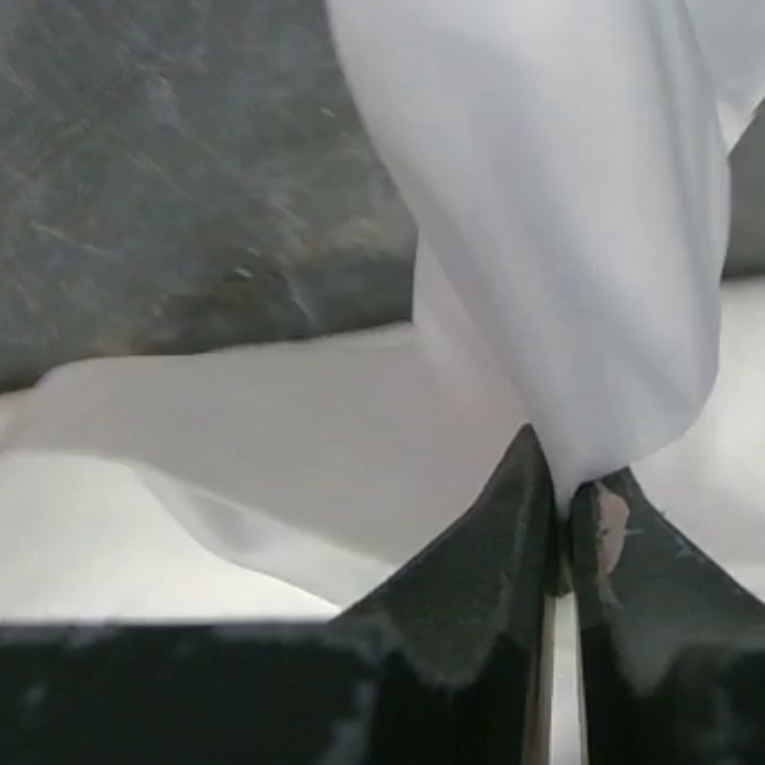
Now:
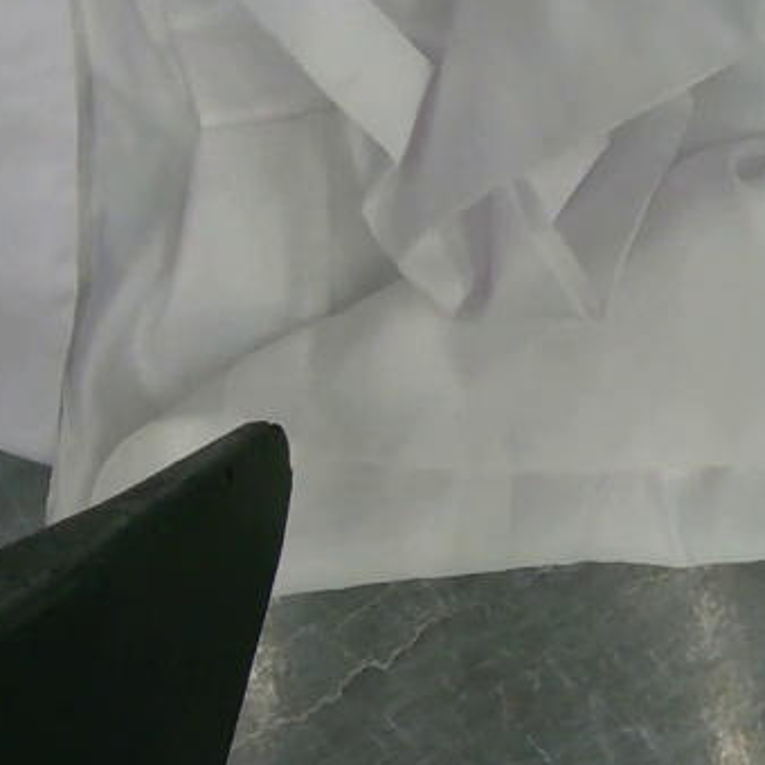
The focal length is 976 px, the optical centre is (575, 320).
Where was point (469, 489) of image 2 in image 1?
out of view
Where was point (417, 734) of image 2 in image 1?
out of view
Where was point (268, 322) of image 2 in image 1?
out of view
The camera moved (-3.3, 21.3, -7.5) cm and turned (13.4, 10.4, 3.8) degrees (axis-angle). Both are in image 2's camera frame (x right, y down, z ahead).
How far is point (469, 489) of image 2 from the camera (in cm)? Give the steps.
In image 1: out of view, so can't triangulate
Depth by eye ≈ 31.3 cm
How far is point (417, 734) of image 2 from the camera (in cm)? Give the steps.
In image 1: out of view, so can't triangulate
Depth by eye ≈ 31.8 cm
